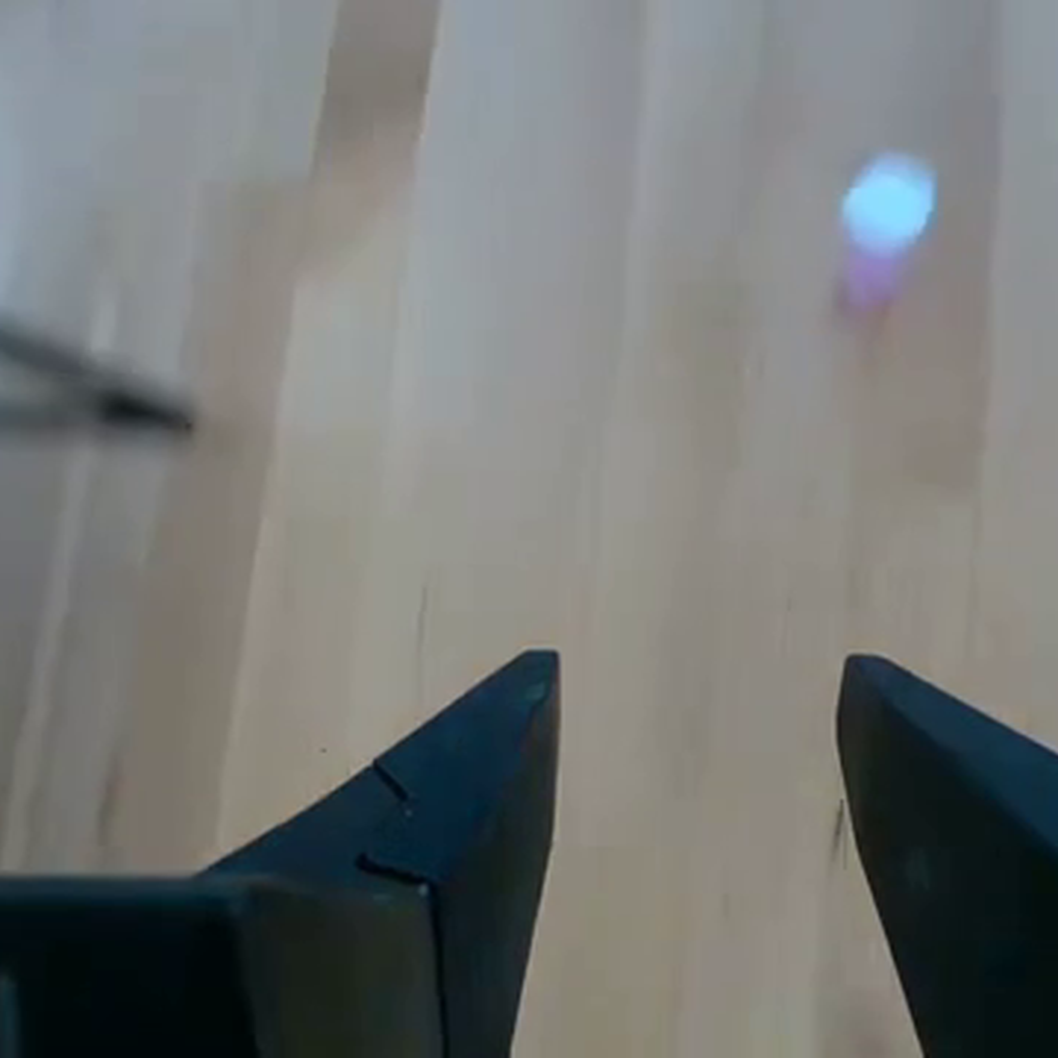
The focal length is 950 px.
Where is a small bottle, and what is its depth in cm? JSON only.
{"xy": [891, 192], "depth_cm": 30.7}
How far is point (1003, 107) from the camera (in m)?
0.368
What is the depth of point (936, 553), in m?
0.349
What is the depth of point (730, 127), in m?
0.384
